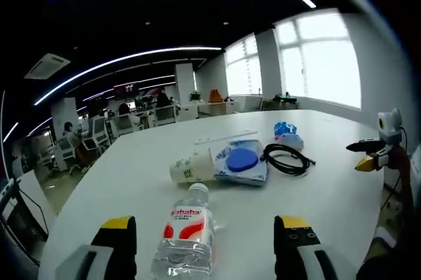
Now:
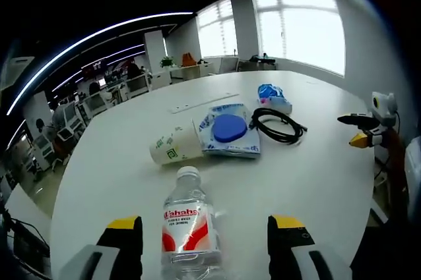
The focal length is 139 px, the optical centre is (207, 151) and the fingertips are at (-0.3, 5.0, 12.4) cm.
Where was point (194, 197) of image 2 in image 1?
[199, 204]
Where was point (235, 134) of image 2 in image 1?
[246, 165]
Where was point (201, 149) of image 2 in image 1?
[213, 173]
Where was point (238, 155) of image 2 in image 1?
[245, 182]
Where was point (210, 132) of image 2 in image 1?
[224, 162]
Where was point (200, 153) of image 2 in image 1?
[212, 176]
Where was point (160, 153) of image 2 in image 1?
[178, 172]
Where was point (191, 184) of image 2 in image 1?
[199, 196]
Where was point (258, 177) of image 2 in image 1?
[261, 202]
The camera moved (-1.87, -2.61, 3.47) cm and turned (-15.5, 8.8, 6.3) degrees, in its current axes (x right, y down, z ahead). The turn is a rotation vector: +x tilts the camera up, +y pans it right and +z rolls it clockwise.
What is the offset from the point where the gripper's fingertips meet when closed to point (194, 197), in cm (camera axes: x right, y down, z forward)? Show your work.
Same point in image 1: (199, 204)
Lens distortion: small
Without the rotation = (199, 204) rotated by (15.5, -8.8, -6.3) degrees = (182, 166)
Disparity in y = 166 - 197 = -31 px
Pixels from centre = 166 - 151 = 15 px
Depth = (focal length × move down - pixels from centre × move ahead) / disparity = (139 × (-2.61) - 15 × 3.47) / (-31) = (-362.79 - 52.05) / (-31) = -414.84 / (-31) = 13.4 cm
Right of the camera ≈ -1.3 cm
Down from the camera ≈ 4.7 cm
From the fingertips = (right, down, depth) - fingertips = (-1.3, 4.7, 13.4) - (-0.3, 5.0, 12.4) = (-1.0, -0.3, 1.0) cm
If I closed now, would that point be between the fingertips? maybe
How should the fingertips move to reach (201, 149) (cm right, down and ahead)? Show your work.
Same point in image 1: (213, 173)
Lens distortion: small
Without the rotation = (213, 173) rotated by (15.5, -8.8, -6.3) degrees = (192, 136)
Disparity in y = 136 - 149 = -13 px
Pixels from centre = 136 - 151 = -15 px
Depth = (focal length × move down - pixels from centre × move ahead) / disparity = (139 × (-2.61) - (-15) × 3.47) / (-13) = (-362.79 - (-52.05)) / (-13) = -310.74 / (-13) = 23.9 cm
Right of the camera = (x - centre x) × depth / focal length = (201 - 207) × 23.9 / 139 = -1.0 cm
Down from the camera = (y - centre y) × depth / focal length = (149 - 151) × 23.9 / 139 = -0.3 cm
From the fingertips = (right, down, depth) - fingertips = (-1.0, -0.3, 23.9) - (-0.3, 5.0, 12.4) = (-0.7, -5.3, 11.5) cm
If I closed now, would that point be between the fingertips? no
